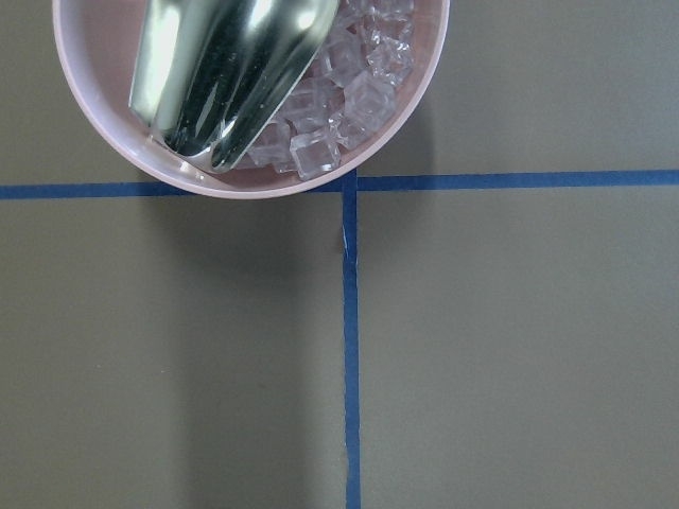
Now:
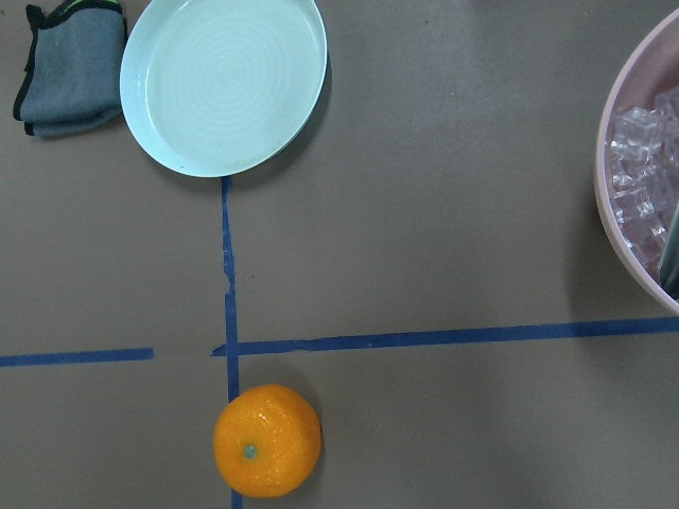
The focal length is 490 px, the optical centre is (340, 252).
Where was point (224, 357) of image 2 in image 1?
out of view
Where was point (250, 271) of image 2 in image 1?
out of view
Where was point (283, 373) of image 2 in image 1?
out of view
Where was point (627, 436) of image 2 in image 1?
[173, 289]
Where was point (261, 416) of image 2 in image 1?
out of view
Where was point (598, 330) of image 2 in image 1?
[158, 189]
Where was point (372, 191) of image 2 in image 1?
out of view
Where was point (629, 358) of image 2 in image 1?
[182, 217]
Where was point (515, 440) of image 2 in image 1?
[75, 292]
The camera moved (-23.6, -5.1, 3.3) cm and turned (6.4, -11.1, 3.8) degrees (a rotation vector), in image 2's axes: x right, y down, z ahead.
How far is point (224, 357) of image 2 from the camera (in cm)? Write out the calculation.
In image 1: out of view, so can't triangulate
Estimated depth ≈ 39.8 cm
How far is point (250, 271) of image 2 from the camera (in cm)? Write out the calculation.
In image 1: out of view, so can't triangulate
Estimated depth ≈ 40.0 cm
